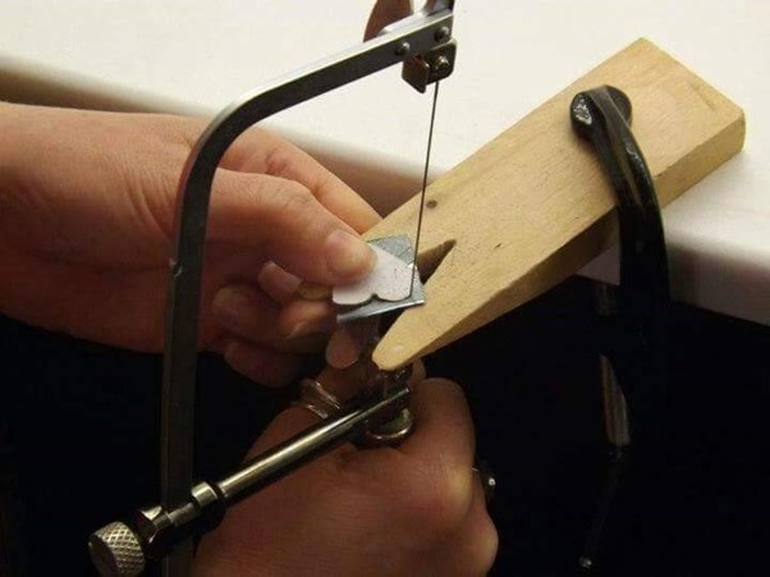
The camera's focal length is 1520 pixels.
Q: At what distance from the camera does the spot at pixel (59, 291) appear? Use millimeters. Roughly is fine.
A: 691 mm.
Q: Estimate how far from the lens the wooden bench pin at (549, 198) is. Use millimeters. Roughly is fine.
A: 562 mm.
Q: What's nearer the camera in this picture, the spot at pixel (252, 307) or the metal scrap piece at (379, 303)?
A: The metal scrap piece at (379, 303).
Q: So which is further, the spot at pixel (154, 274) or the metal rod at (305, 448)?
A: The spot at pixel (154, 274).
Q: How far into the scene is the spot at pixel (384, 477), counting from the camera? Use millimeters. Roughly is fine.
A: 571 mm.
